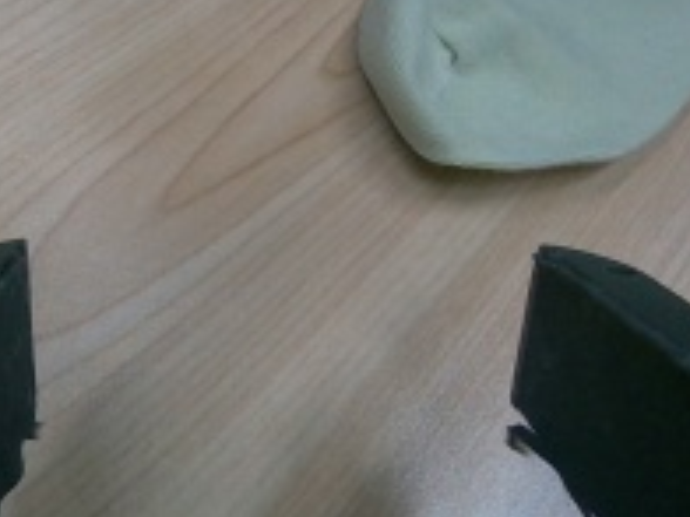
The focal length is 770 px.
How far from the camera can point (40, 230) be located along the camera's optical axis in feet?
0.413

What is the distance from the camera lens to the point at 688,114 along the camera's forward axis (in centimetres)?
18.9

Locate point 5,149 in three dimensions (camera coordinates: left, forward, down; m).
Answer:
(0.062, 0.132, -0.020)

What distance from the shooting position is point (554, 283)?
0.314ft

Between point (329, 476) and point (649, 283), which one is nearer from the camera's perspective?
point (649, 283)

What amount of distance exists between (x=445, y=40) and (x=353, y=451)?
0.093 meters

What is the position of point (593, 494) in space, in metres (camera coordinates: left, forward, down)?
(-0.027, 0.089, 0.026)

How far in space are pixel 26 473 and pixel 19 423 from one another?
0.080ft

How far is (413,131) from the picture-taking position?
6.05 inches

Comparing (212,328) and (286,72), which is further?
(286,72)

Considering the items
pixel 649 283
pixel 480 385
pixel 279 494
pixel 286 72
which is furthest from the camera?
pixel 286 72

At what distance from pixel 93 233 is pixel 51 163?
1.7 centimetres

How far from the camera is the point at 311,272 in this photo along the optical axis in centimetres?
13.8

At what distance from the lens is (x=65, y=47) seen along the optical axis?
0.149m

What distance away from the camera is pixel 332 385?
0.417 feet

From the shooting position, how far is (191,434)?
0.116 meters

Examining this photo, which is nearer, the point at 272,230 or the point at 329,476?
the point at 329,476

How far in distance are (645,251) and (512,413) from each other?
50mm

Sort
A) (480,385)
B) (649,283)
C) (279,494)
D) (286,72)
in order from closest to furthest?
(649,283)
(279,494)
(480,385)
(286,72)

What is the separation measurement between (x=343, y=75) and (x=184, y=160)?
0.043m

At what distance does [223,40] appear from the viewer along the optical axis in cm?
16.2

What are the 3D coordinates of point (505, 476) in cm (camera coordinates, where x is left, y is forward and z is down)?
(-2.5, 12.8, 3.5)

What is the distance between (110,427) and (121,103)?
0.066 meters
